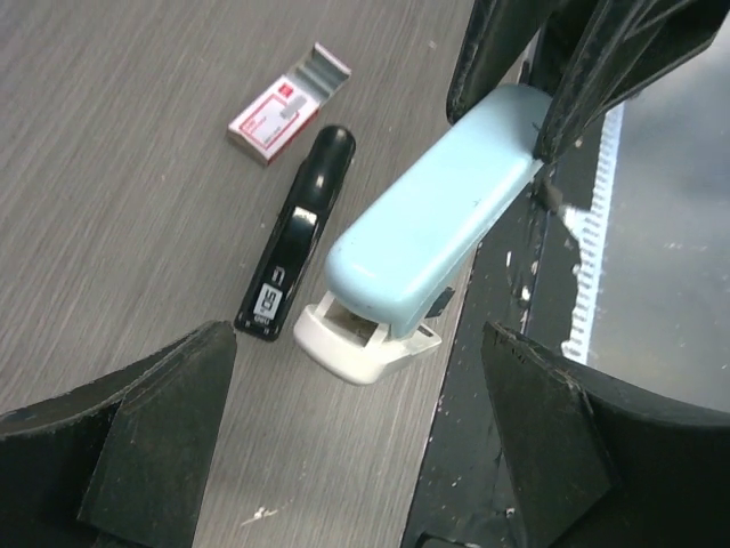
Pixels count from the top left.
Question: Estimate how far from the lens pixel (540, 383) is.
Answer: 10.1 cm

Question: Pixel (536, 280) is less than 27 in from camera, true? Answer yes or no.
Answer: yes

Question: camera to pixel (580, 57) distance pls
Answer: 12.2 cm

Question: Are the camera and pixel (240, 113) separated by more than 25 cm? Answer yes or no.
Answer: yes

